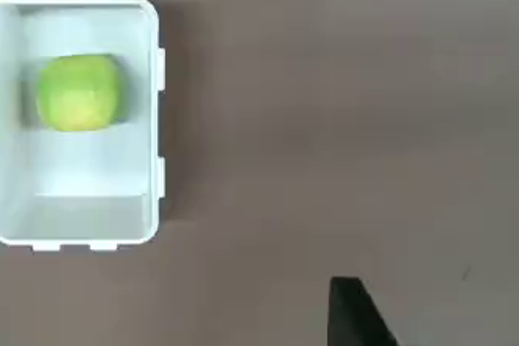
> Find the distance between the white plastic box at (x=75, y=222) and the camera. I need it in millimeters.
about 577 millimeters
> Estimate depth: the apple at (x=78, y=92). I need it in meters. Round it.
about 0.52 meters
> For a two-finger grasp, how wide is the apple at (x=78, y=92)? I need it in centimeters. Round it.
about 8 centimeters
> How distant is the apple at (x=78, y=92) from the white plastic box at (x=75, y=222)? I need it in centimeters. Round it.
about 14 centimeters
